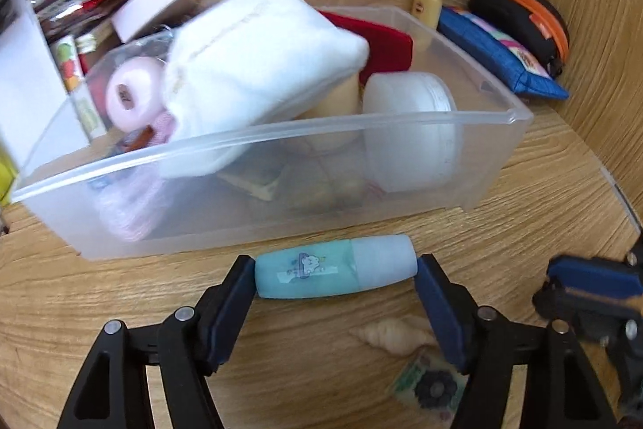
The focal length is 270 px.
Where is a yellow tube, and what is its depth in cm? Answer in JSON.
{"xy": [428, 7], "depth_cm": 27.1}
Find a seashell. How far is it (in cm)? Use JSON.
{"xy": [395, 339], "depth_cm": 10.3}
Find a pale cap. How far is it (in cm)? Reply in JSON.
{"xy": [385, 261], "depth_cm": 11.4}
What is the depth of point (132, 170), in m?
0.075
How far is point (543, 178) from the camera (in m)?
0.188
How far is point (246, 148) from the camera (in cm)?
8.2
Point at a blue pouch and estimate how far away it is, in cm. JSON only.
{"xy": [501, 54], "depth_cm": 22.0}
